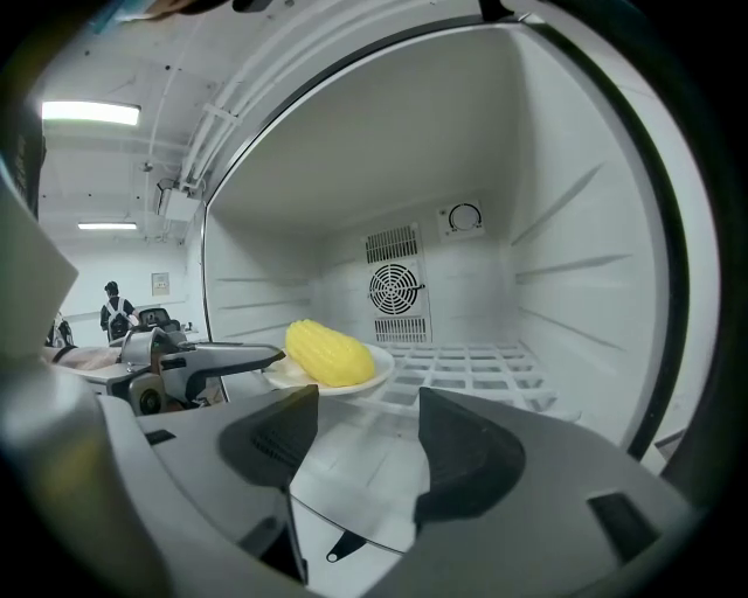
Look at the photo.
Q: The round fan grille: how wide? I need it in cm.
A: 8.2 centimetres.
